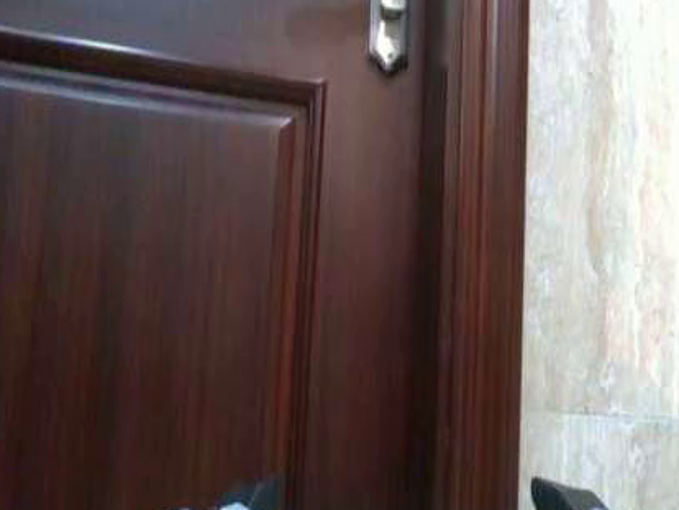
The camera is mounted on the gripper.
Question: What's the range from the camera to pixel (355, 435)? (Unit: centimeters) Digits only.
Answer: 57

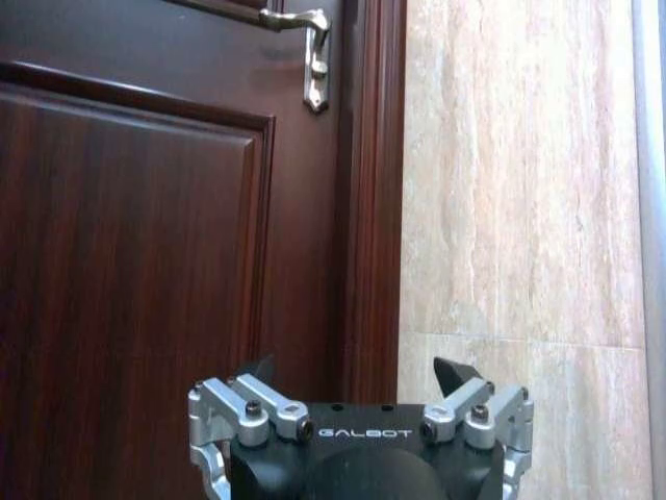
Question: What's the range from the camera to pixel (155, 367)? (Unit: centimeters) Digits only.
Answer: 51

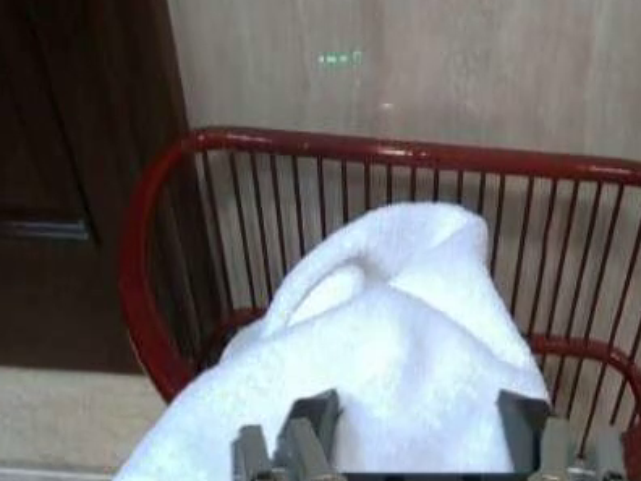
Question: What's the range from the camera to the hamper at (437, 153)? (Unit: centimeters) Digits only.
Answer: 39

